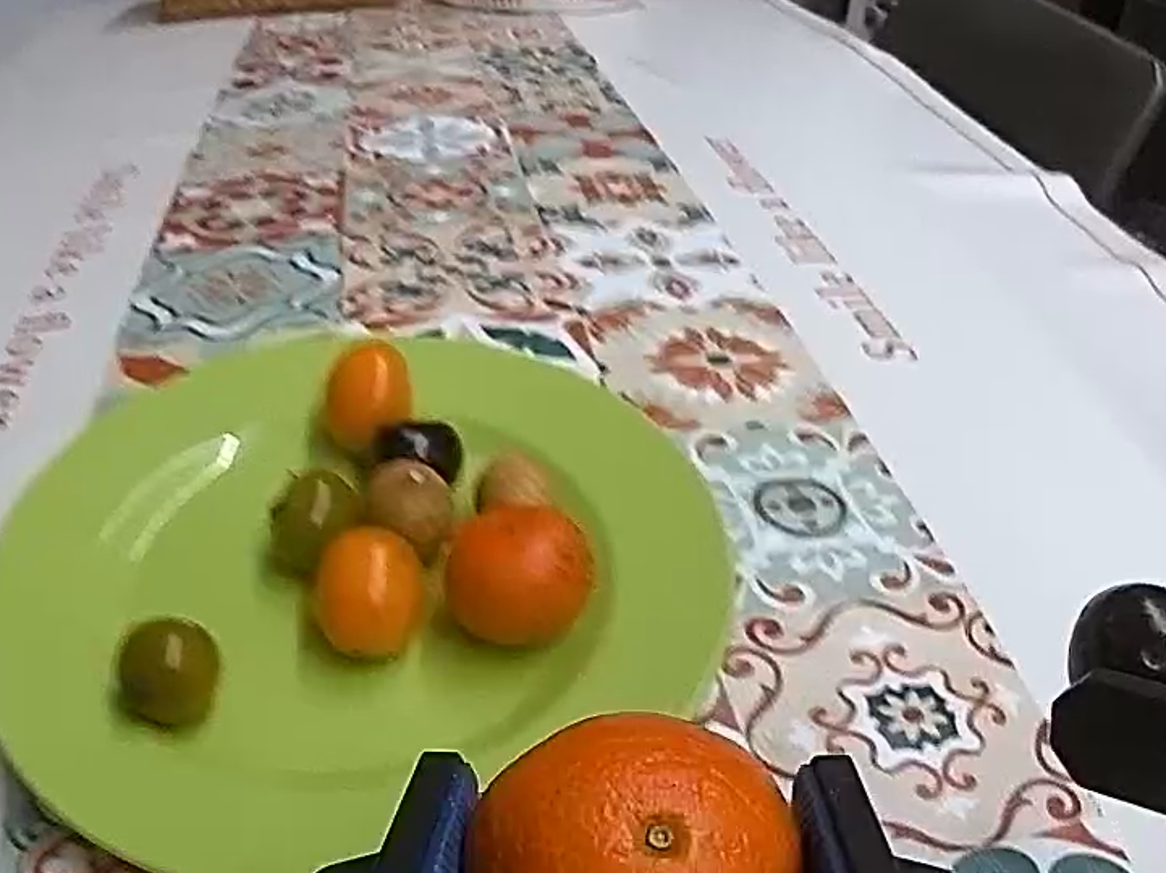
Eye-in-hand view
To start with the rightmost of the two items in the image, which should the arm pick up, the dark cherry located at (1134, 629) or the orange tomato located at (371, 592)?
the dark cherry
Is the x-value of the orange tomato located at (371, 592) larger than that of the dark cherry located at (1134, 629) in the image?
no
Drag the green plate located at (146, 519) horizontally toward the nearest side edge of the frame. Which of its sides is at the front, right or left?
left
